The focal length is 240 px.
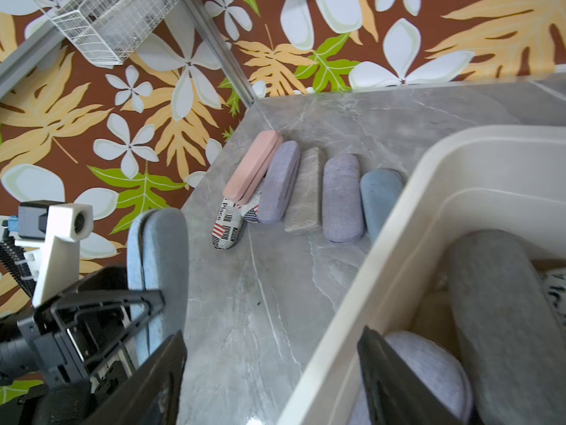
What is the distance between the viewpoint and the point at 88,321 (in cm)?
19.1

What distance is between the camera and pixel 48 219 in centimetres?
19.3

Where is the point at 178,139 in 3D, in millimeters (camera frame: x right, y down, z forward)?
(-304, -199, 669)

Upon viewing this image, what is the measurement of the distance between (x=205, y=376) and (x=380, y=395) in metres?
0.385

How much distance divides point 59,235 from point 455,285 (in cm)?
36.0

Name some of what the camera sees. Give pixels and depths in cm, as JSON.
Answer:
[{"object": "stone-grey case", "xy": [305, 191], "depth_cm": 42.9}, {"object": "newspaper-print case", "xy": [231, 225], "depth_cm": 48.6}, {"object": "grey case", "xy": [500, 316], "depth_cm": 18.8}]

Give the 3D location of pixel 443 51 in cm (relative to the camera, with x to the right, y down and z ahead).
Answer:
(27.9, -26.2, 43.8)

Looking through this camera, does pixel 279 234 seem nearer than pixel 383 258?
No

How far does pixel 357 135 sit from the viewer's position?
486 mm

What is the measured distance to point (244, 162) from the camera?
0.501 m

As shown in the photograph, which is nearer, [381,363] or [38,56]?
[381,363]

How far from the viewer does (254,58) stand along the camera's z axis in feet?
2.210

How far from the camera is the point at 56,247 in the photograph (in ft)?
0.644

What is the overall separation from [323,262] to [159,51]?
2.047 feet

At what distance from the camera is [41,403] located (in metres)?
0.306

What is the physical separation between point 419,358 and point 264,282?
10.51 inches

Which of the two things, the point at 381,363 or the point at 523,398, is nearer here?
the point at 381,363

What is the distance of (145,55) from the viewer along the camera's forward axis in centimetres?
56.0
